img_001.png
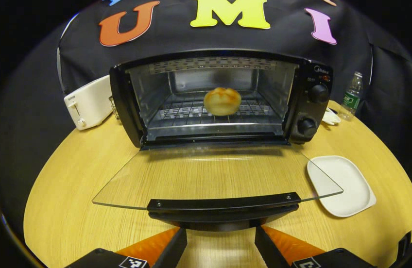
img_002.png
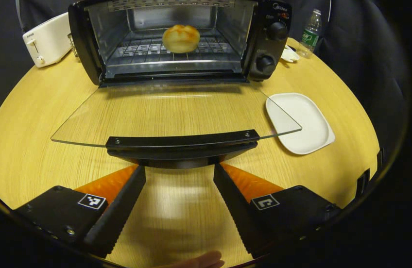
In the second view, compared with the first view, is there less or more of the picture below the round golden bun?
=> more
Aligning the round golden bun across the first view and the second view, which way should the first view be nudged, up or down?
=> up
